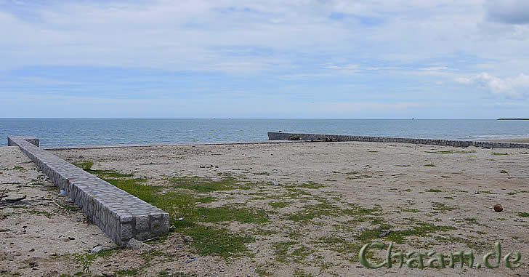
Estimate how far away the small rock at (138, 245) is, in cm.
489.8
